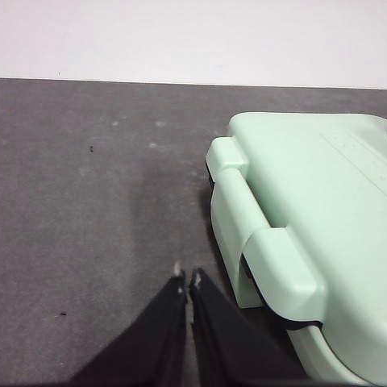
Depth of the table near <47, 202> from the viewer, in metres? 0.343
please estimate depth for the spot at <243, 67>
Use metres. 0.706
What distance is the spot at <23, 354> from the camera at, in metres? 0.217
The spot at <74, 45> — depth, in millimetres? 625
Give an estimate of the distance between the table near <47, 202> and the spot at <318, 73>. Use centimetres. 60.8
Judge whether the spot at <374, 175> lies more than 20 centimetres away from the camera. yes
